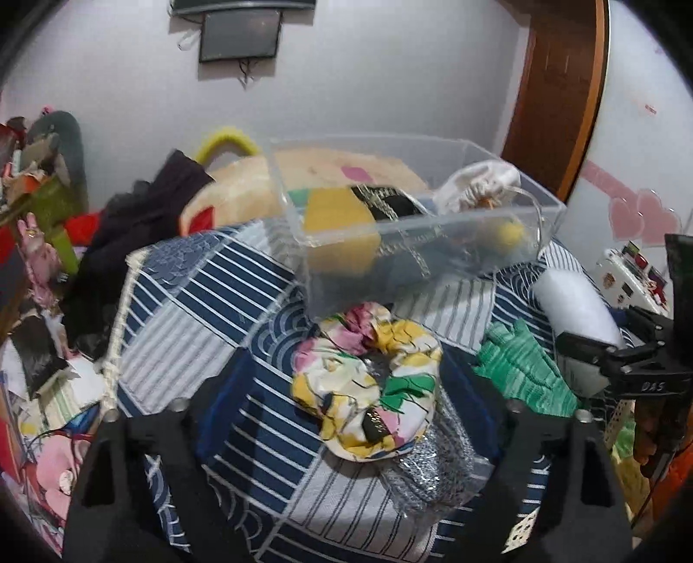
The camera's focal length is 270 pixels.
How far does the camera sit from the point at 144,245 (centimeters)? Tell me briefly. The depth of the point at 144,245 is 47.9 centimeters.
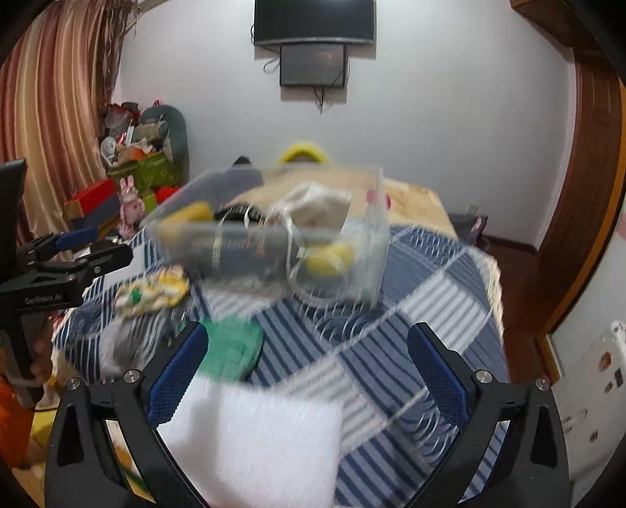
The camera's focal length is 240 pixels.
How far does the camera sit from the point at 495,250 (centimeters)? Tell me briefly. The depth of the point at 495,250 is 150.0 centimeters.
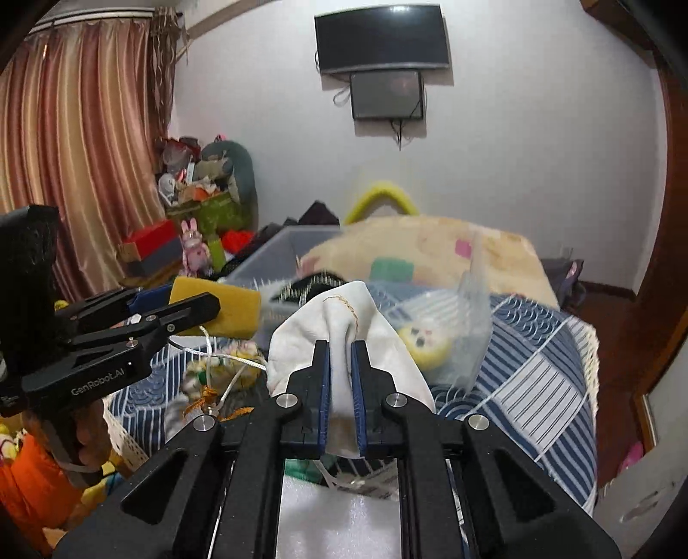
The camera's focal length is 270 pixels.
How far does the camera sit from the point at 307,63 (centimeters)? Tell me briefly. The depth of the point at 307,63 is 117.6 centimeters.
